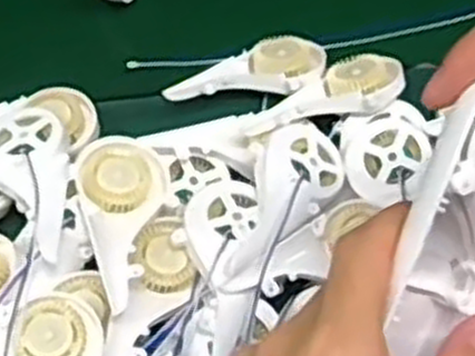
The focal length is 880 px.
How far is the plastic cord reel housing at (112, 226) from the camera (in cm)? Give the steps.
Opposite edges: (92, 142), (123, 311)
True size ≈ 8.0 cm
Size in pixels = √((123 − 92)² + (311 − 142)²) = 172 px
Depth = focal length × true size ÷ size in pixels = 880 × 8.0 ÷ 172 = 40.9 cm
